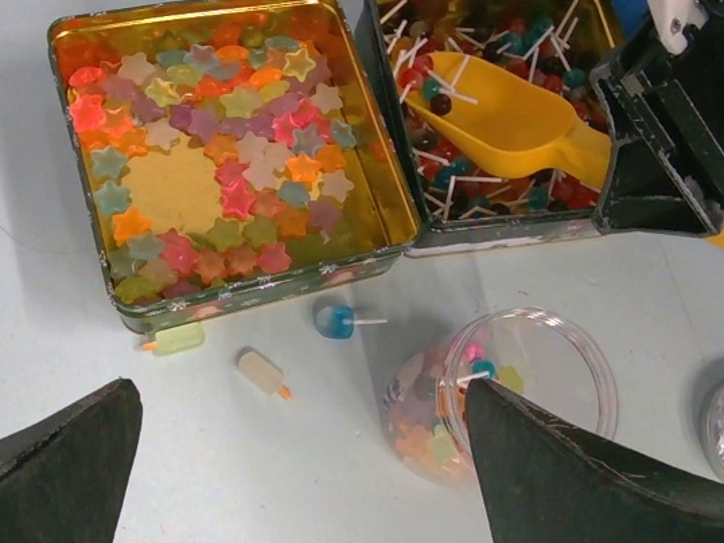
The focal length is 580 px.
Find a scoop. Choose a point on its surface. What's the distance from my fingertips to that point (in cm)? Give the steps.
Where the fingertips would meet: at (296, 392), depth: about 14.9 cm
Scoop: at (521, 133), depth: about 34.0 cm
Ahead = object depth - fingertip depth = 34.0 - 14.9 = 19.1 cm
Right of the fingertips: about 13.0 cm
Down from the fingertips: about -13.0 cm
Total distance = sqrt(ahead^2 + right^2 + down^2) = sqrt(19.1^2 + 13.0^2 + (-13.0)^2) = 26.5 cm
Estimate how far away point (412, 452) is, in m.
0.327
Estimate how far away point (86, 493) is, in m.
0.114
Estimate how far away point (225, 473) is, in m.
0.320
